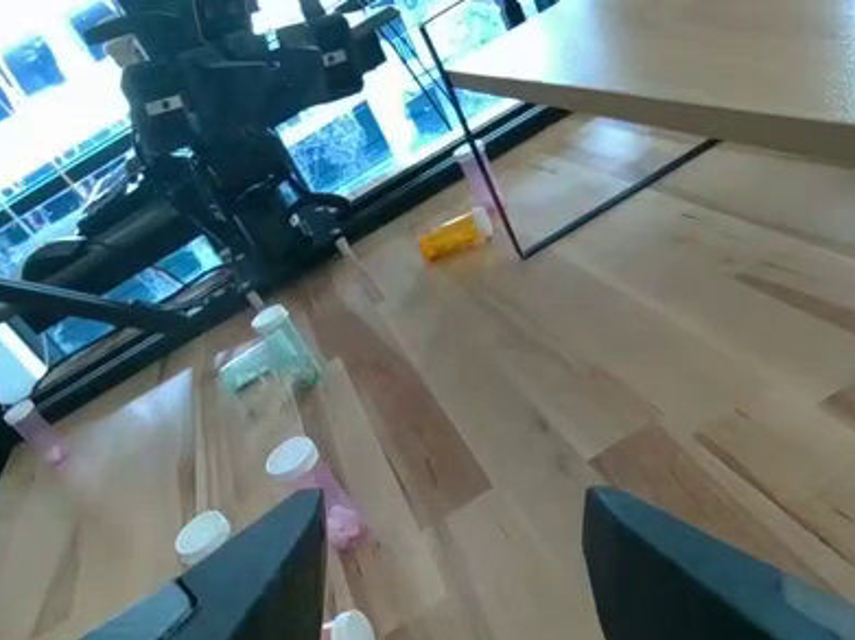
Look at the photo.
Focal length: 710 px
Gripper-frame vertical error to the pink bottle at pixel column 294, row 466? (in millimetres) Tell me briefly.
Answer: Move the gripper 98 millimetres down.
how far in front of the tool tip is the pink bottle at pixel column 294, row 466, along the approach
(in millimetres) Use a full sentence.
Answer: For the fingertips to be even with the pink bottle at pixel column 294, row 466, the arm must advance 213 millimetres.
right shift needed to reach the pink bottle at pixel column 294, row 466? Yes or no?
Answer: no
